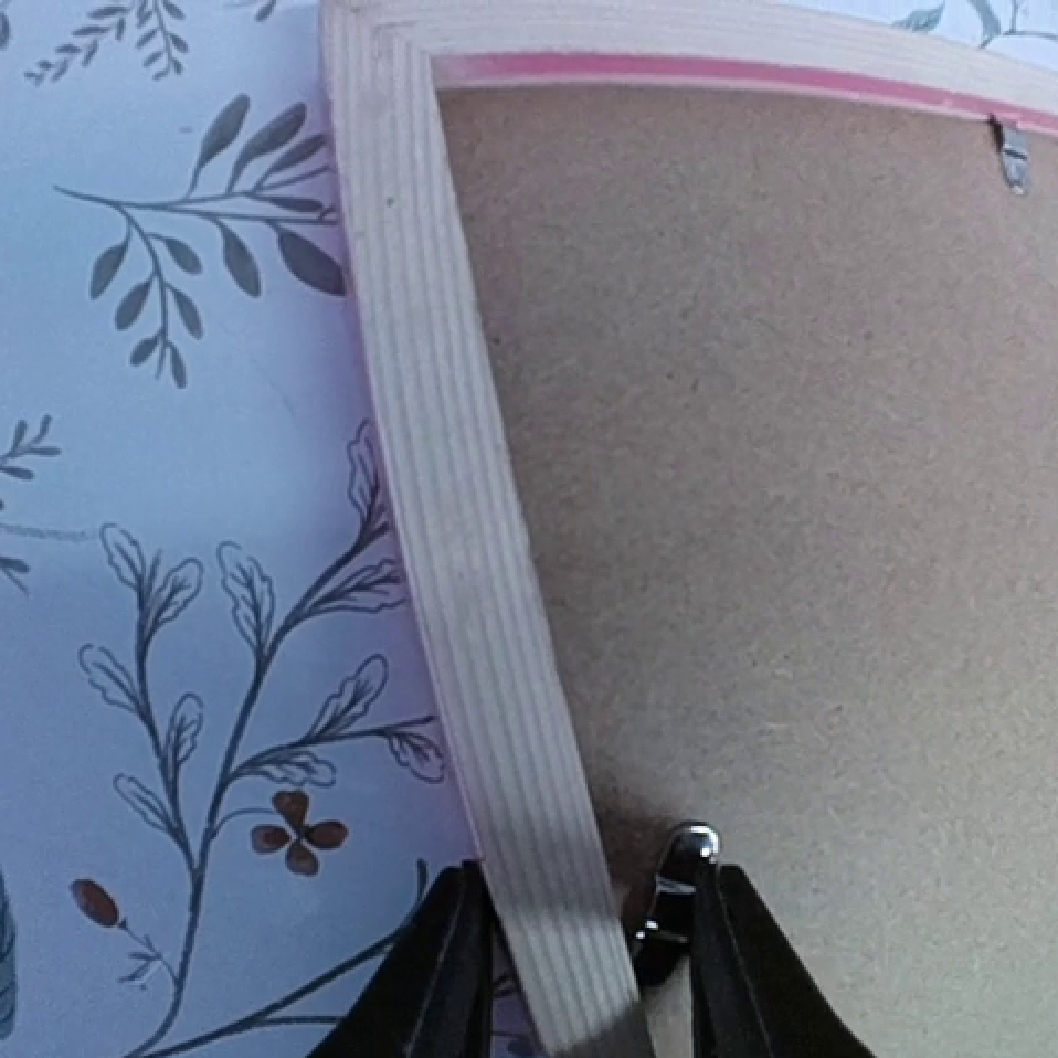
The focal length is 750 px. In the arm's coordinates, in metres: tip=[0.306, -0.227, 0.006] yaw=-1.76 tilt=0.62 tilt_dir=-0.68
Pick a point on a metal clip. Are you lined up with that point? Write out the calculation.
Metal clip: pixel (661, 944)
Where the gripper would land if lowered straight down: (589, 900)
Offset right in the picture ≈ 0.014 m
Offset up in the picture ≈ -0.013 m
Picture right, in the arm's axes = (cos(yaw), sin(yaw)) = (cos(-1.76), sin(-1.76)) = (-0.188, -0.982)
Picture up, in the arm's axes = (-sin(yaw), cos(yaw)) = (0.982, -0.188)
Move = offset right · picture right + offset up · picture up = 0.014 · (-0.188, -0.982) + (-0.013) · (0.982, -0.188) = (-0.015, -0.011) m
New position = tip + move = (0.306, -0.227) + (-0.015, -0.011) = (0.291, -0.238) m
Length of the move = √((-0.015)² + (-0.011)²) = 0.019 m
Lined up (within 0.02 m)? 0.019 < 0.02, so yes
